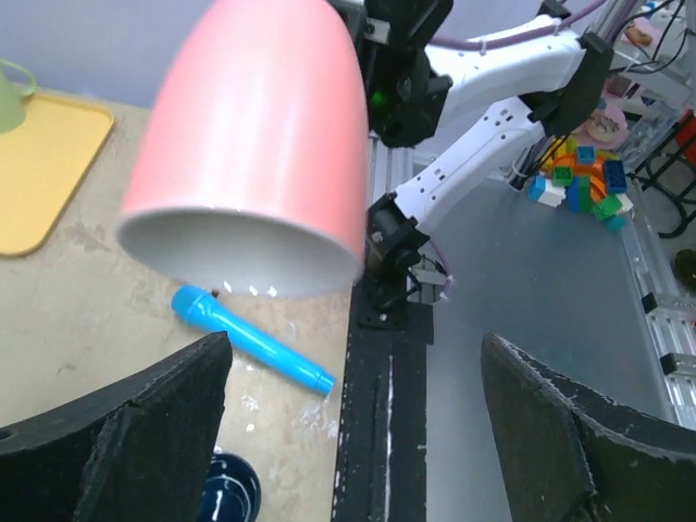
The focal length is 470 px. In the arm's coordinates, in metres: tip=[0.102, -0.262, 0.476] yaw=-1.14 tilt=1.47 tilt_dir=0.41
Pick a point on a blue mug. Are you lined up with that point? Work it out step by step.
Blue mug: pixel (230, 500)
Going straight down, the gripper lands: below the image
Offset right in the image ≈ -0.064 m
Offset up in the image ≈ 0.018 m
Image right, in the arm's axes = (cos(yaw), sin(yaw)) = (cos(-1.14), sin(-1.14)) = (0.418, -0.909)
Image up, in the arm's axes = (-sin(yaw), cos(yaw)) = (0.909, 0.418)
Move = offset right * image right + offset up * image up = -0.064 * (0.418, -0.909) + 0.018 * (0.909, 0.418) = (-0.010, 0.066) m
New position = tip + move = (0.102, -0.262) + (-0.010, 0.066) = (0.092, -0.196) m
Distance to move = sqrt((-0.010)^2 + 0.066^2) = 0.067 m
Lined up (within 0.02 m)? 0.067 >= 0.02, so no
